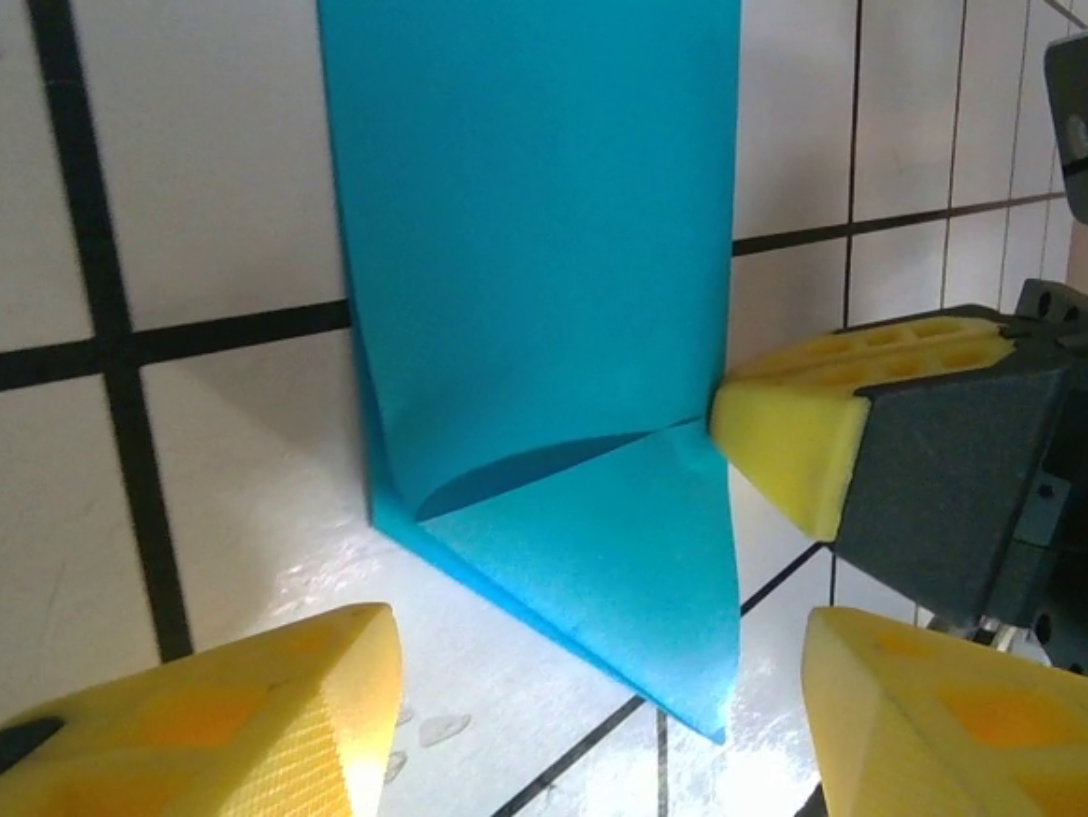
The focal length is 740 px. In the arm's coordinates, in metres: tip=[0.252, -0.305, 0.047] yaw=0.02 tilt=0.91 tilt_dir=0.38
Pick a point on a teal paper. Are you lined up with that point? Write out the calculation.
Teal paper: at (529, 73)
Where the gripper would land if lowered vertically: (420, 563)
Gap right in the picture ≈ 0.025 m
Gap up in the picture ≈ 0.077 m
Picture right, in the arm's axes = (cos(yaw), sin(yaw)) = (cos(0.02), sin(0.02)) = (1.000, 0.020)
Picture up, in the arm's axes = (-sin(yaw), cos(yaw)) = (-0.020, 1.000)
Move = gap right × picture right + gap up × picture up = 0.025 × (1.000, 0.020) + 0.077 × (-0.020, 1.000) = (0.023, 0.077) m
Target = tip + move = (0.252, -0.305) + (0.023, 0.077) = (0.275, -0.228) m
Length of the move = √(0.023² + 0.077²) = 0.080 m
Lined up (within 0.02 m)? 0.080 ≥ 0.02, so no
